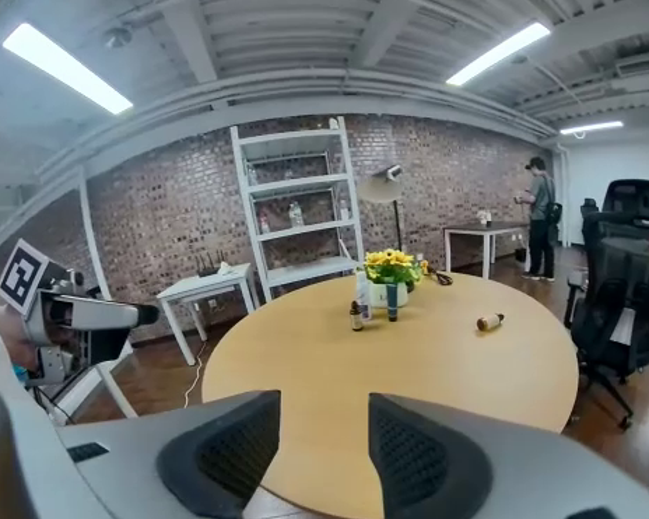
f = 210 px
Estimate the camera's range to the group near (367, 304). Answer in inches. Estimated at 22.9 inches.
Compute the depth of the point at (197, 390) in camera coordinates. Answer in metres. Around 1.366 metres.
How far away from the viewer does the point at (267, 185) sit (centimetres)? Somewhere near 178.6 centimetres.
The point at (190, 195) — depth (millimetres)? Around 2242 millimetres.
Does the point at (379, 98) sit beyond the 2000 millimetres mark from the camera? Yes.
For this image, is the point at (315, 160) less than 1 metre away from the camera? No.
